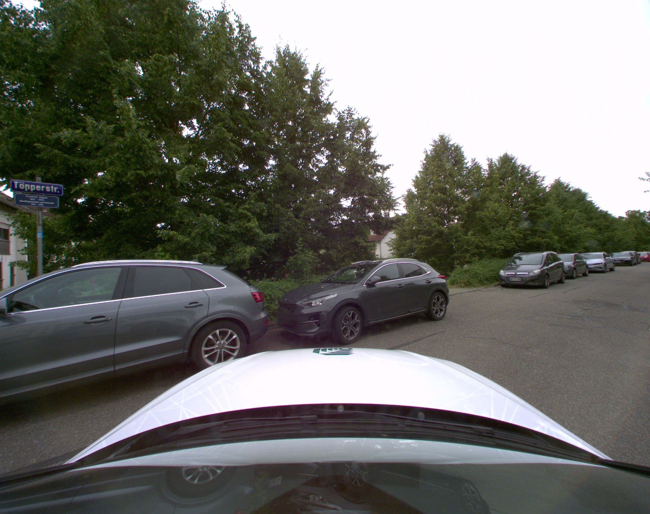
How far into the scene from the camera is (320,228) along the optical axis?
9.41 m

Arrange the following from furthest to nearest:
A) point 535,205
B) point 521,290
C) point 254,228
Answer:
point 535,205 > point 521,290 > point 254,228

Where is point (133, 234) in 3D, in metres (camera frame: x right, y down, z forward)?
(-6.00, -0.64, 7.44)

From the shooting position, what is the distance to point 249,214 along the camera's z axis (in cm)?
712

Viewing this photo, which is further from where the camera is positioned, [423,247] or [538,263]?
[423,247]

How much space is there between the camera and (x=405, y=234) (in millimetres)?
17431

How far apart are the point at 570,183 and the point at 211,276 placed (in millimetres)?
45790

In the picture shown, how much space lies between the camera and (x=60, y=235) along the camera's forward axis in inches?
326

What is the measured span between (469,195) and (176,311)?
19.3m

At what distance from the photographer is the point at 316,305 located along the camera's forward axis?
14.1 ft

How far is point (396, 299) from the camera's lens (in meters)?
5.02

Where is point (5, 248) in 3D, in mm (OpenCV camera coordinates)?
(-23511, -527, 17658)

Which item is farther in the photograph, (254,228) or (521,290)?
(521,290)

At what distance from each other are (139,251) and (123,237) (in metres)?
0.82

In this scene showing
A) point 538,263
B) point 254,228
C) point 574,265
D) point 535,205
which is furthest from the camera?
point 535,205

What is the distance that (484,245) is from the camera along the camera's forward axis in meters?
15.4

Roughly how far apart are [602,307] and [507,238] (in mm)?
11764

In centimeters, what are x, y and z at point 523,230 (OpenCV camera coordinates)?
(1345, -173, 1682)

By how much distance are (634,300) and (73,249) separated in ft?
62.6

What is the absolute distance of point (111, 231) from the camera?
7469mm

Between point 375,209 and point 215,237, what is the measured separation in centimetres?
612

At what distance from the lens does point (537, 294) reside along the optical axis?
29.2 ft

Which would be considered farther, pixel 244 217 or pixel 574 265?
pixel 574 265
